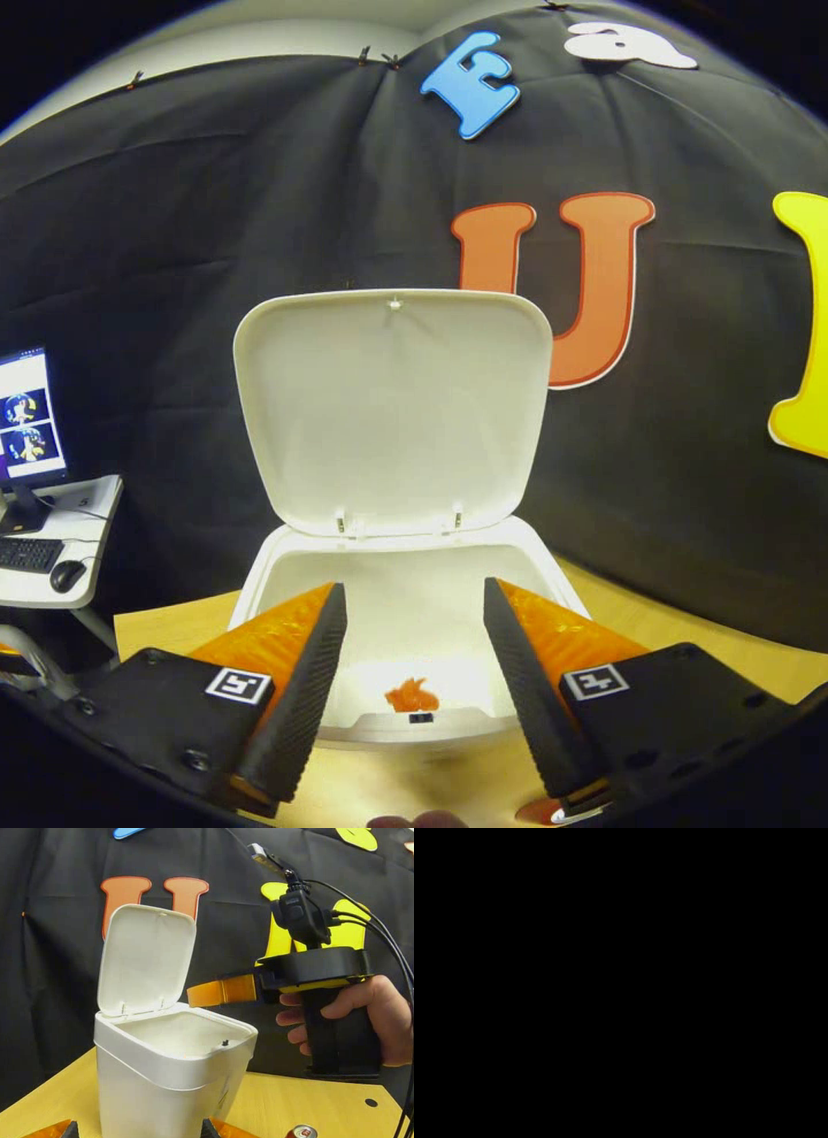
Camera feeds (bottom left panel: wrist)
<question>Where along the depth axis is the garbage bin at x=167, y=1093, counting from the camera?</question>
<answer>Roughly 23.9 centimeters</answer>
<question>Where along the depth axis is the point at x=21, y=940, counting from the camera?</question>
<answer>Roughly 65.0 centimeters</answer>
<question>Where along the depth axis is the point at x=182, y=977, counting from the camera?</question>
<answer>Roughly 46.6 centimeters</answer>
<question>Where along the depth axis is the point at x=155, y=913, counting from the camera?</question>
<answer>Roughly 36.5 centimeters</answer>
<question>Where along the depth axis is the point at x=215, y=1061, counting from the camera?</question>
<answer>Roughly 26.5 centimeters</answer>
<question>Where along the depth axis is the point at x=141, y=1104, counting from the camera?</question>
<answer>Roughly 26.2 centimeters</answer>
